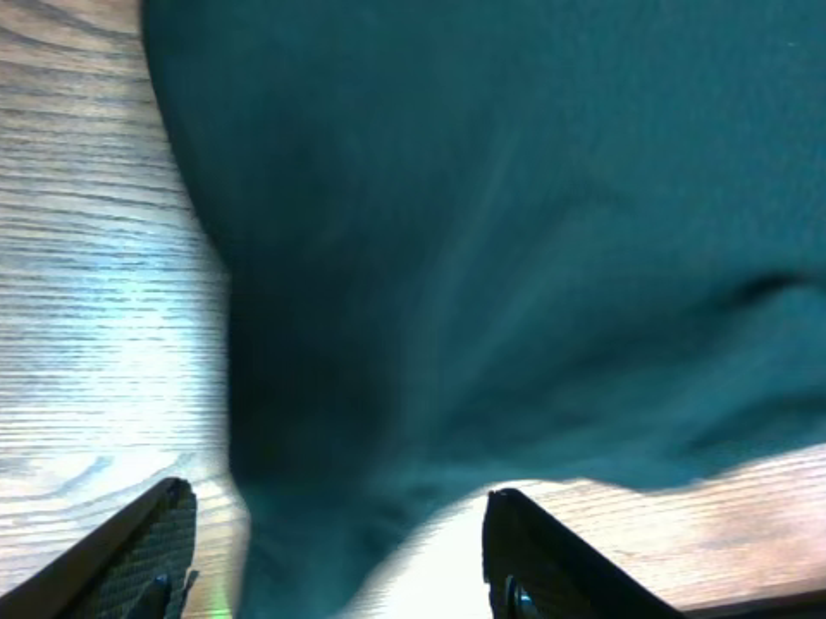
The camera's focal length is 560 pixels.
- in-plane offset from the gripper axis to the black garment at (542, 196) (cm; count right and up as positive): [6.4, 2.7]
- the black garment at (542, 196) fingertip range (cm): 12.5
